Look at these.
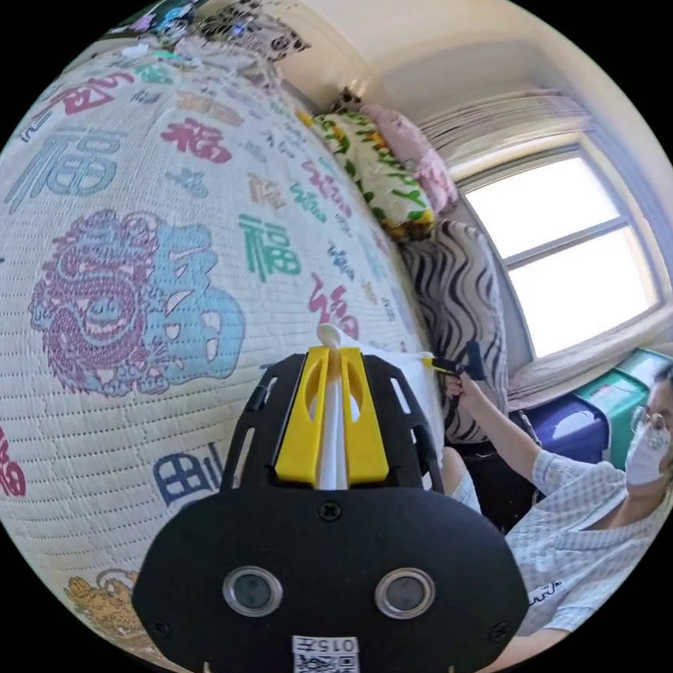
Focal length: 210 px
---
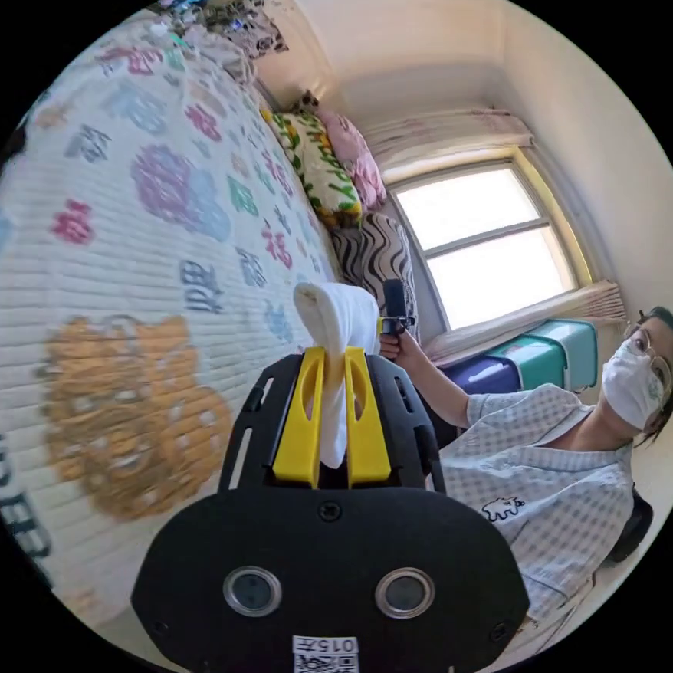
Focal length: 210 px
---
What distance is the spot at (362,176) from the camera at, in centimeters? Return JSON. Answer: {"answer_cm": 105.2}
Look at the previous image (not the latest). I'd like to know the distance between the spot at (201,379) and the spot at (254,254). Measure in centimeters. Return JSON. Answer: {"answer_cm": 14.5}
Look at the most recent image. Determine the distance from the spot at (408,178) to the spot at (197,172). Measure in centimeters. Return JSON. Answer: {"answer_cm": 182.4}
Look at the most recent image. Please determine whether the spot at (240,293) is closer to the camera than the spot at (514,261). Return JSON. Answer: {"answer": true}
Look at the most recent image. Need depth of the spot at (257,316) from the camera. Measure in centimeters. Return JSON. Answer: {"answer_cm": 29.2}
